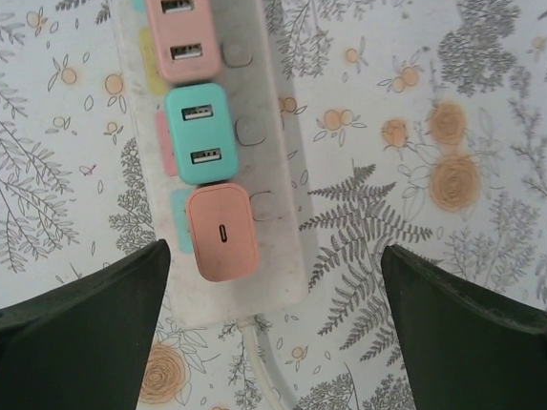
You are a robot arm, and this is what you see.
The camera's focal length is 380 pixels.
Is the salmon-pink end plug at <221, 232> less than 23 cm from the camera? Yes.
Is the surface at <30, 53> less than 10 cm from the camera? No.
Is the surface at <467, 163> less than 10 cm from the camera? No.
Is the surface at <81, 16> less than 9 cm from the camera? No.
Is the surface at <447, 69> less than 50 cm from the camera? Yes.
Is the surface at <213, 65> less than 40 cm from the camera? Yes.
